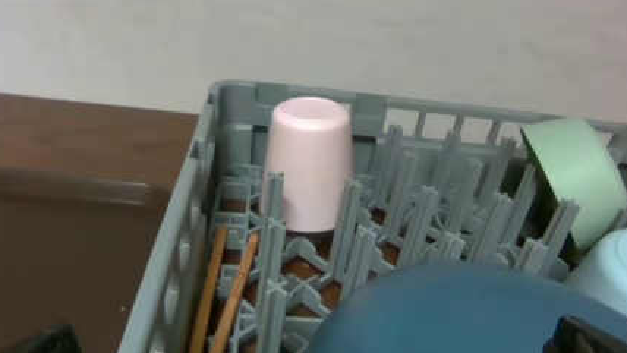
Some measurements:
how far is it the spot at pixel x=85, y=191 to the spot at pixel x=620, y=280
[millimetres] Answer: 404 millimetres
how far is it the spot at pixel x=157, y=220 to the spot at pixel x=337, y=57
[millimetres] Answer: 310 millimetres
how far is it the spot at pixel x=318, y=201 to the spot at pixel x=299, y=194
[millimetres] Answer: 15 millimetres
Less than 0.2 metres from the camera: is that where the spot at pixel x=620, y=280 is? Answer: Nope
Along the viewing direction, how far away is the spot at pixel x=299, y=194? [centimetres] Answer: 34.7 centimetres
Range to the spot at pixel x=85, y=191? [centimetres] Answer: 41.4 centimetres
